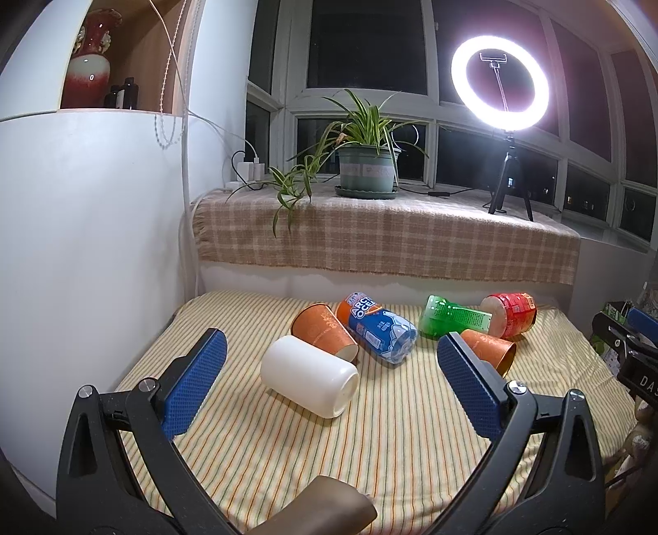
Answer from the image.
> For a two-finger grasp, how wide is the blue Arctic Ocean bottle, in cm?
6.0 cm
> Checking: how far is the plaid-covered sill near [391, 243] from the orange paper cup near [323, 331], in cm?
22.7 cm
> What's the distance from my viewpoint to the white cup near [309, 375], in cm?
24.3 cm
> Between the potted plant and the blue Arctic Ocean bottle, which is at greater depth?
the potted plant
